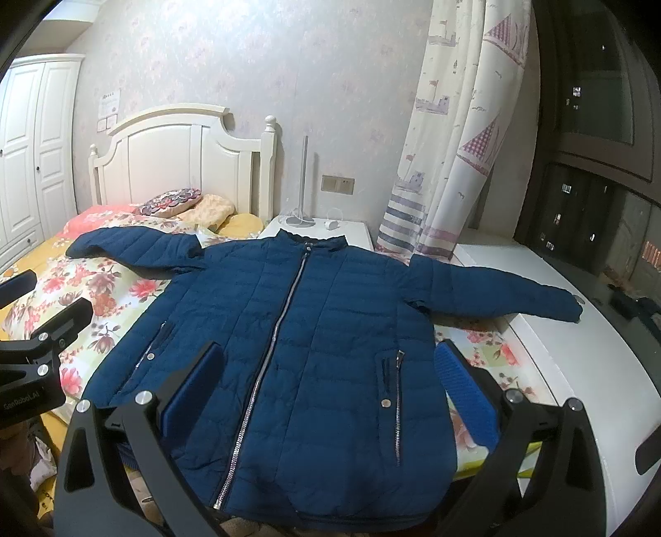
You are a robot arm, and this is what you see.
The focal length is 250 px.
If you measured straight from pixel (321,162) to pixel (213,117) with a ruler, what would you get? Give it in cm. 69.4 cm
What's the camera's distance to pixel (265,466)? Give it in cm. 22.0 cm
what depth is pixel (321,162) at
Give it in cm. 134.0 cm
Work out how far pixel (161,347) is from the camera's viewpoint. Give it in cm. 30.8 cm
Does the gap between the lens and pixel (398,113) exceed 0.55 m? yes
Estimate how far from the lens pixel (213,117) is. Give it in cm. 114.8 cm
